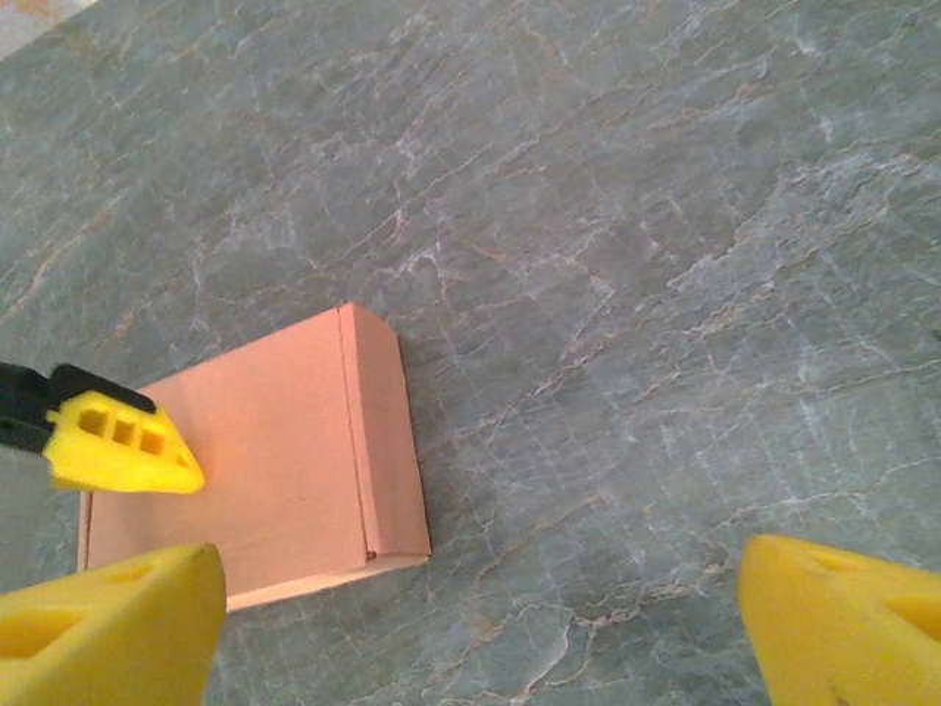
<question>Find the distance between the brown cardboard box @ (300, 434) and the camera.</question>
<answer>0.22 m</answer>
